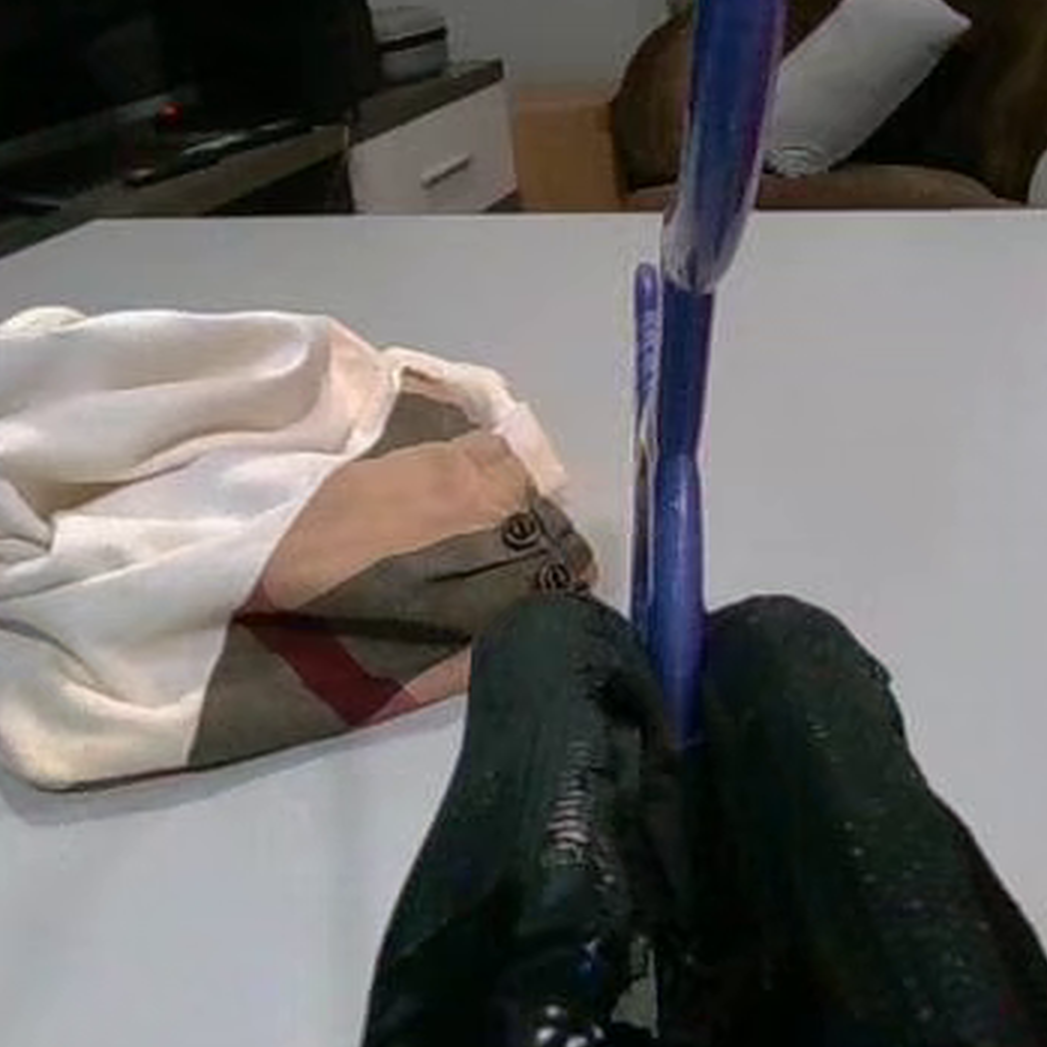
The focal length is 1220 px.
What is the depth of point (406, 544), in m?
0.331
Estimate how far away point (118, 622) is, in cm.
31.2
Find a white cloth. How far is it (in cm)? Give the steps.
Position in the image: (97, 481)
Opposite edges: (109, 774), (148, 314)
Size in the image = sqrt((148 - 109)**2 + (774 - 314)**2) = 462 px
Physical size ~ 12.7 cm
Depth = focal length * physical size / size in the image = 1220 * 12.7 / 462 = 33.5 cm
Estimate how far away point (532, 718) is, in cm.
7.4
